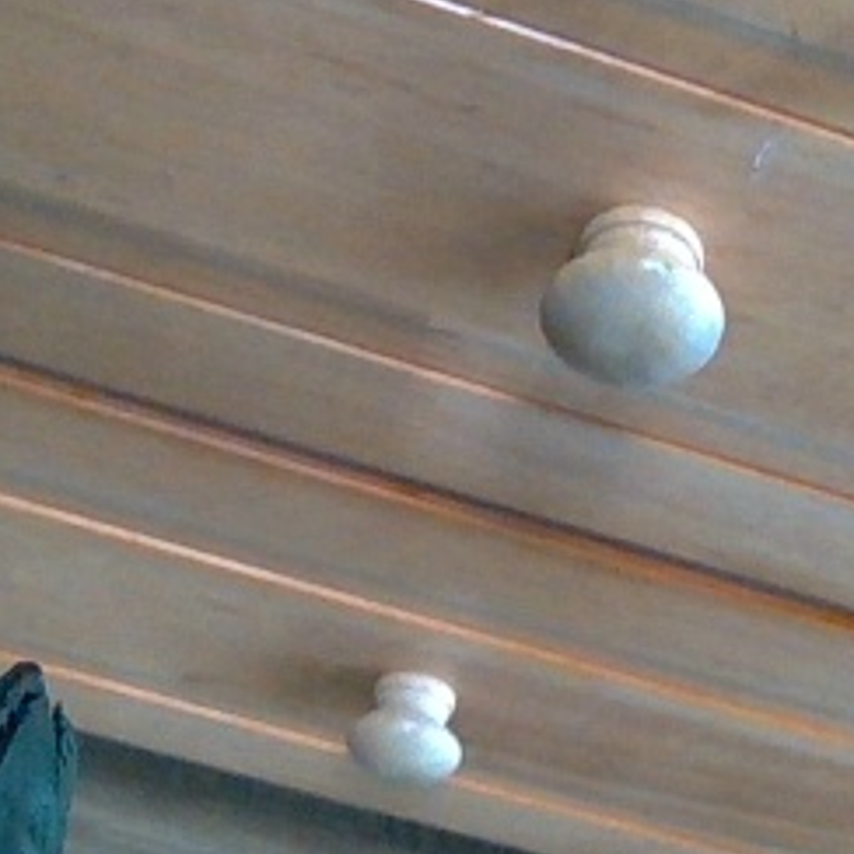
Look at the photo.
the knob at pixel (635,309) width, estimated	2.4 cm
